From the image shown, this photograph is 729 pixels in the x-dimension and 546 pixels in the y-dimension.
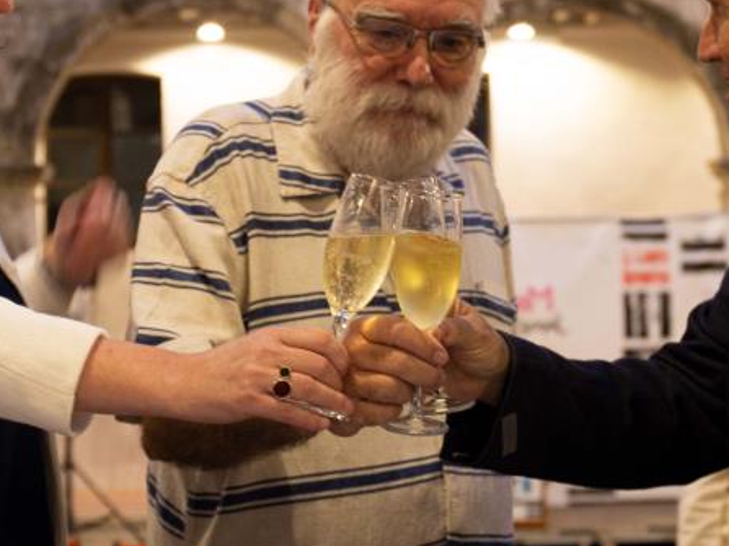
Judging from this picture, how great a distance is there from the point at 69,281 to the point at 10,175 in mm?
10710

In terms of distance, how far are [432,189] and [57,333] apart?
46 cm

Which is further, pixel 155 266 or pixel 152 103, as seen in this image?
pixel 152 103

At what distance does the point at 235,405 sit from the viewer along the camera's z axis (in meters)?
1.99

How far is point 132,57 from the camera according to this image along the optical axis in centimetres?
1582

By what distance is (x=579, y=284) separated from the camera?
11540mm

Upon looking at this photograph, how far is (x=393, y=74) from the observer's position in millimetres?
2728

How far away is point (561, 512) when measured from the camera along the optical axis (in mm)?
13307

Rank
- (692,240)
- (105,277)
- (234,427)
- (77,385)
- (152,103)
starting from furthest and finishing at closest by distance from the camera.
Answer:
1. (152,103)
2. (692,240)
3. (105,277)
4. (234,427)
5. (77,385)

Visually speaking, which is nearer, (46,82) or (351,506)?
(351,506)

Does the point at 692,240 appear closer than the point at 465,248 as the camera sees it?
No

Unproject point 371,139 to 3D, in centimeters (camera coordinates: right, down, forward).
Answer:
(1, -20, 272)

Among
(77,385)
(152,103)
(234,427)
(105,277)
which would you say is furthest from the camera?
(152,103)

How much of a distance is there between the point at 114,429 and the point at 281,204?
41.2 ft

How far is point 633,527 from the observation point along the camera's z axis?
43.9 ft

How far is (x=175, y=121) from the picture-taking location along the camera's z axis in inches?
622

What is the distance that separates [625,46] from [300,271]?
1342cm

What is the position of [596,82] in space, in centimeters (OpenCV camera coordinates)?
(200, -165, 1580)

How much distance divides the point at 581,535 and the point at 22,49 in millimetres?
5356

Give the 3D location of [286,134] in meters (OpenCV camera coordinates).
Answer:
(-0.12, -0.21, 2.78)

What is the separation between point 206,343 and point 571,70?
44.5 feet

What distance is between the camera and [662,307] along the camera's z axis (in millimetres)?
11477

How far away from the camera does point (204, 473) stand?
2.60m
